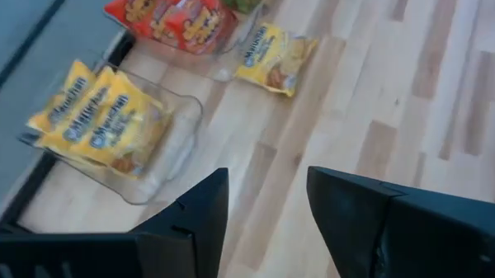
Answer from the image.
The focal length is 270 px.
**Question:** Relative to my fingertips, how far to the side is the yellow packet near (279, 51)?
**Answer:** Right: 5.4 cm

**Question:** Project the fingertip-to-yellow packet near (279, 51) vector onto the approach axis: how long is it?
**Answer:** Approximately 40.5 cm

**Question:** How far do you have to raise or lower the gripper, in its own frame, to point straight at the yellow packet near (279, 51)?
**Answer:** Up: 3.1 cm

